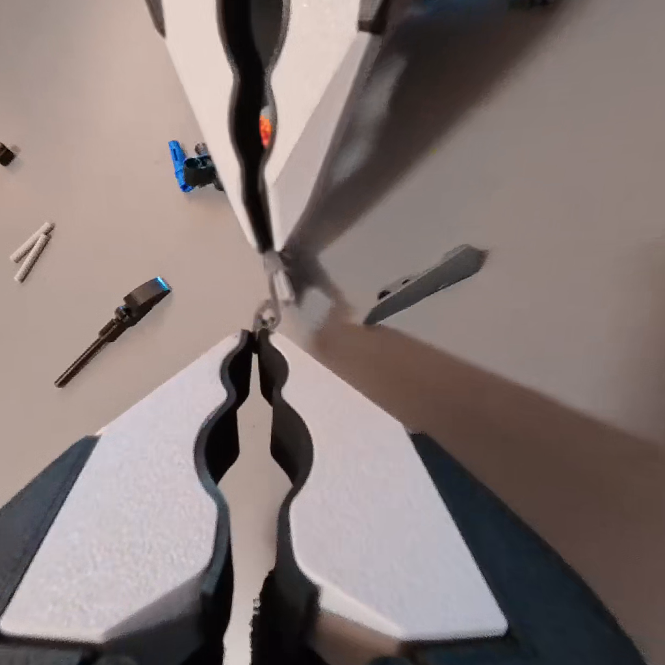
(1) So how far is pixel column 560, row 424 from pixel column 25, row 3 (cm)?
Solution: 33.5 cm.
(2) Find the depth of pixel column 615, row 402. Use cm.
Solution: 16.0 cm.
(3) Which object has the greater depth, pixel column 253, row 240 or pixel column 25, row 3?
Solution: Pixel column 25, row 3.
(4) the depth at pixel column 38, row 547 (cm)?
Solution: 6.5 cm.
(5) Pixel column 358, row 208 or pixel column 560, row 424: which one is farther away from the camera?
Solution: Pixel column 358, row 208.
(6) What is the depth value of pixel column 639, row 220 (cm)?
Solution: 17.8 cm.
